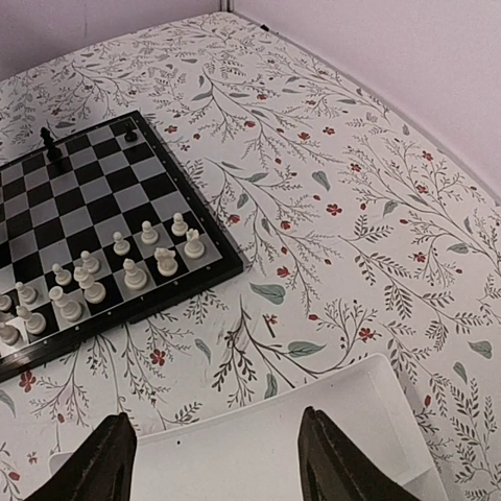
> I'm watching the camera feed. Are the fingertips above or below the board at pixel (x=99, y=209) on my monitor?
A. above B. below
B. below
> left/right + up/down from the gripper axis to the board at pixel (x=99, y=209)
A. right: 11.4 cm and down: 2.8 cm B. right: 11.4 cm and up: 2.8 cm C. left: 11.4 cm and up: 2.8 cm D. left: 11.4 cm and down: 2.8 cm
D. left: 11.4 cm and down: 2.8 cm
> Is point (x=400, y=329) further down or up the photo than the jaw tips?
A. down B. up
B. up
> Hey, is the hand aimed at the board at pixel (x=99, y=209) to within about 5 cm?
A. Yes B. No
B. No
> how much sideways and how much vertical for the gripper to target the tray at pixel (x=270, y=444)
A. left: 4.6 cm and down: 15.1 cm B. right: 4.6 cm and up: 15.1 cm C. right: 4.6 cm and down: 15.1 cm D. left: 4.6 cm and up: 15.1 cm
C. right: 4.6 cm and down: 15.1 cm
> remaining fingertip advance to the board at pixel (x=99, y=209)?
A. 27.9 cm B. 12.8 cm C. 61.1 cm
A. 27.9 cm
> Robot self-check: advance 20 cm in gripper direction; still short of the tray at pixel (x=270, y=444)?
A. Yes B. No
B. No
